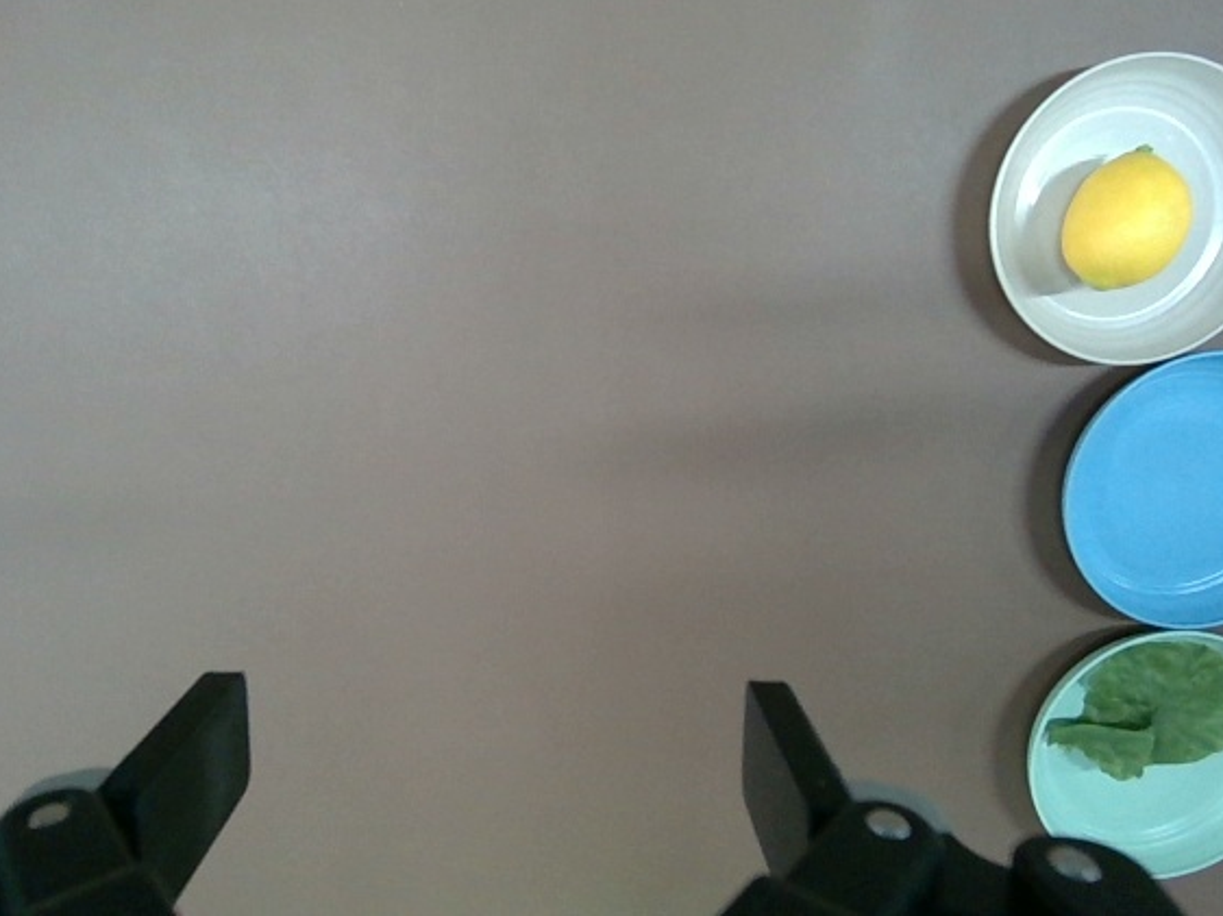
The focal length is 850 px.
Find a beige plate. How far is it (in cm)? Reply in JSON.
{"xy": [1034, 286], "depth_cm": 55.7}
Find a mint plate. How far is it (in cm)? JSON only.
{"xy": [1076, 808], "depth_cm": 62.1}
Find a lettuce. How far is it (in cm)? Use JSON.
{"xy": [1160, 708], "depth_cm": 60.6}
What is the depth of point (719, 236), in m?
0.56
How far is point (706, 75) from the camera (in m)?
0.54
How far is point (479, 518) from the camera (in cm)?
58.5
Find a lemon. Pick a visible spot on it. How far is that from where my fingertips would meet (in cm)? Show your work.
Where the fingertips would meet: at (497, 721), depth ~ 16.4 cm
Lemon: at (1126, 220), depth ~ 50.4 cm
Ahead = object depth - fingertip depth = 50.4 - 16.4 = 34.0 cm
Right of the fingertips ~ 35.7 cm
Down from the fingertips ~ -17.2 cm
Total distance = sqrt(ahead**2 + right**2 + down**2) = sqrt(34.0**2 + 35.7**2 + (-17.2)**2) = 52.2 cm
